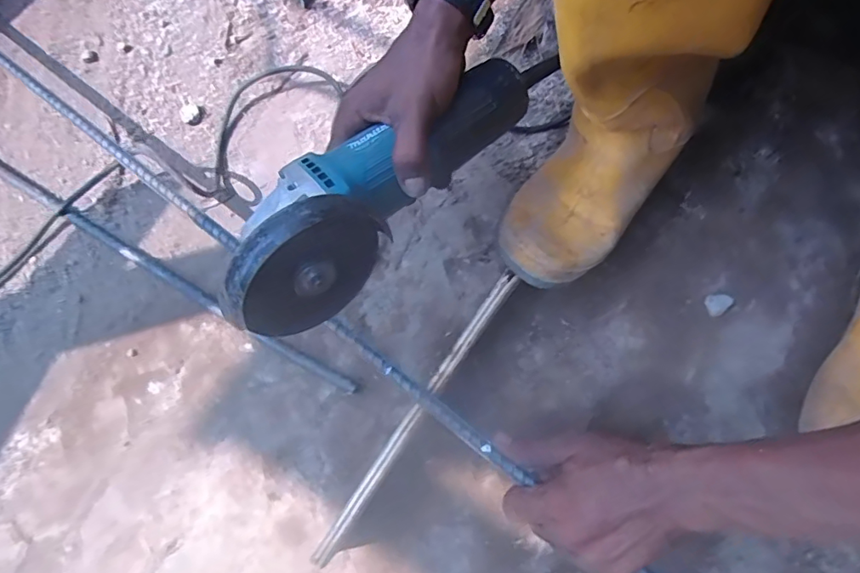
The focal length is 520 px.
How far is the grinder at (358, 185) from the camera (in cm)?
36.9
